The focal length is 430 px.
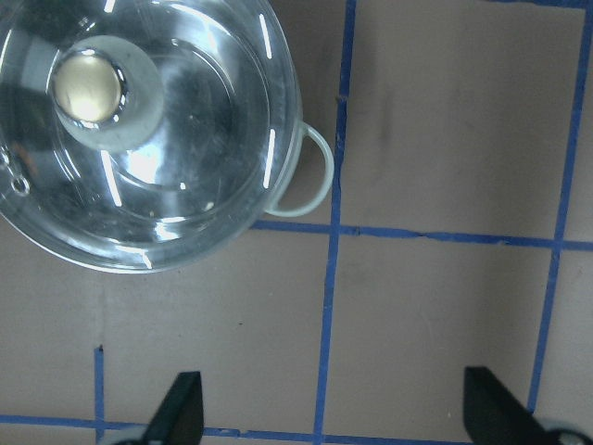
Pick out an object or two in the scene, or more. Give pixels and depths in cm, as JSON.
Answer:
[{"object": "lid", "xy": [185, 175], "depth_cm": 39.4}]

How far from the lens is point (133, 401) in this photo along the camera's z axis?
477 millimetres

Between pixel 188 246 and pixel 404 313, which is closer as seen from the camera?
pixel 188 246

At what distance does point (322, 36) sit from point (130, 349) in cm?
38.4

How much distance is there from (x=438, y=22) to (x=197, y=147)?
0.263 meters

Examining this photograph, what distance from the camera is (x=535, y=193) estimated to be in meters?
0.445

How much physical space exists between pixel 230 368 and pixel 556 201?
38.8 centimetres

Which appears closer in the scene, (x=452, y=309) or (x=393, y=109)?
(x=393, y=109)

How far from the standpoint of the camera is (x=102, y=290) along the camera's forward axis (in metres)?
0.458

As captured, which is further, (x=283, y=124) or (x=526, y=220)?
(x=526, y=220)

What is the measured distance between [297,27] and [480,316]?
1.163 feet

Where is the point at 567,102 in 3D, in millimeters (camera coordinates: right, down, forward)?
(271, -121, 431)

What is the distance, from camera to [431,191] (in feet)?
1.457

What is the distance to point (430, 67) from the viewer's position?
1.397 feet

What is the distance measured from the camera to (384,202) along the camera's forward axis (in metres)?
0.446

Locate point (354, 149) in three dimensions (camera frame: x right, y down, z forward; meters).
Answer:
(0.057, -0.074, 0.437)

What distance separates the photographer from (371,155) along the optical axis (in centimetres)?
43.8

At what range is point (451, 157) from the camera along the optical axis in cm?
43.9
